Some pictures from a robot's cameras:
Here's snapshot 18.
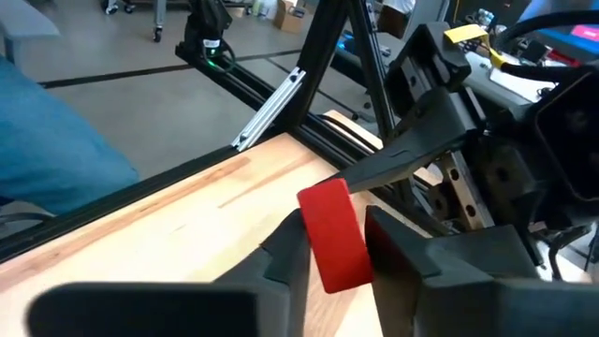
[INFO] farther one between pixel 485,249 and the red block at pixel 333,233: pixel 485,249
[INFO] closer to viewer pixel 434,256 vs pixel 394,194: pixel 434,256
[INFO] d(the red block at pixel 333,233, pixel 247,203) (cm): 29
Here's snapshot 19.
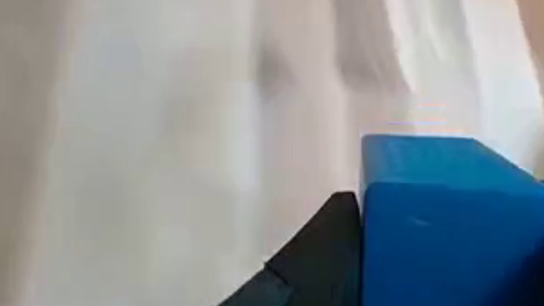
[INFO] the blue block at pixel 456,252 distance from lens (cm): 8
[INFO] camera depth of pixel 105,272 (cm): 24
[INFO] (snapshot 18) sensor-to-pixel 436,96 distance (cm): 15
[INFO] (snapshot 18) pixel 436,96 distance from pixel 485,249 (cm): 7
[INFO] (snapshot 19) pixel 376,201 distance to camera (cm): 8
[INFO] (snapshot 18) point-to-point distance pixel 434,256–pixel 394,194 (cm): 40
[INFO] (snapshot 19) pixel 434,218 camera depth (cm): 8
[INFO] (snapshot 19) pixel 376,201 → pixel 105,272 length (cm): 18
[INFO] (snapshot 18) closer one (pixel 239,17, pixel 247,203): pixel 247,203
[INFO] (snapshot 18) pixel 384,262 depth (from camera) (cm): 8
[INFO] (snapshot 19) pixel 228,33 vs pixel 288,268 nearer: pixel 288,268
